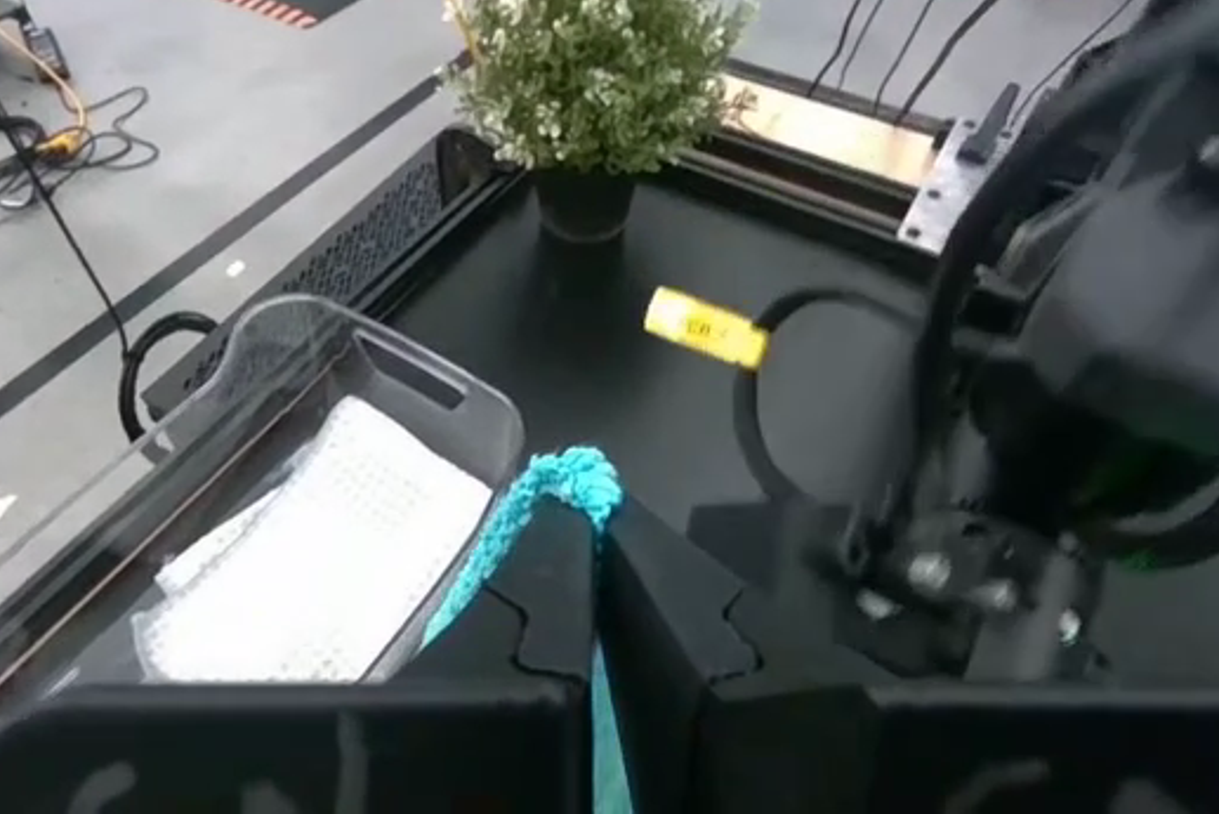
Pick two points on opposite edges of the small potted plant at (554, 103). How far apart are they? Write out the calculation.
Actual size ~ 16.3 cm
Opposite edges: (460, 103), (725, 103)
Size in pixels = 725 - 460 = 265 px
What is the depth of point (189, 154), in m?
2.171
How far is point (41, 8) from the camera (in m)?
2.753
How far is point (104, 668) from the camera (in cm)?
38.7
